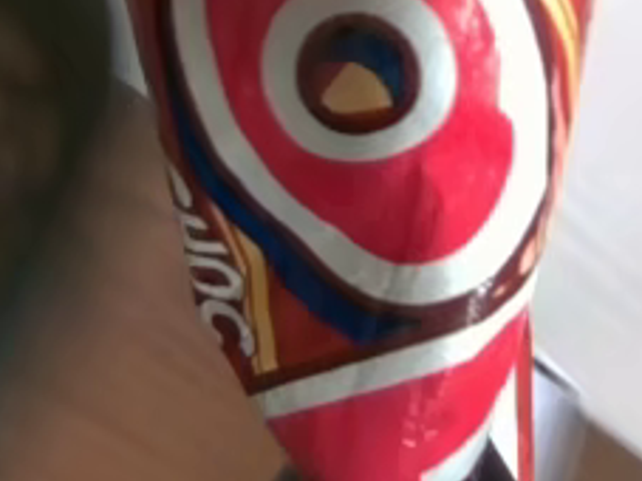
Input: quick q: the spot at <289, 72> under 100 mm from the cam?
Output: Yes.
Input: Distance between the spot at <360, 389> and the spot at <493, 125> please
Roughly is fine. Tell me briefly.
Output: Estimated: 22 mm.
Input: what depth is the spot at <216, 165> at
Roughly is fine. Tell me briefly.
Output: About 71 mm.
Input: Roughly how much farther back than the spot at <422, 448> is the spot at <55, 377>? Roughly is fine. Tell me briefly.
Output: About 433 mm.
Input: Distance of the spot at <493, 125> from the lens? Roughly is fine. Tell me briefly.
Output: Looks like 67 mm.
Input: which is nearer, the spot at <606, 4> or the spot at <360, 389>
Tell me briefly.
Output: The spot at <360, 389> is nearer.
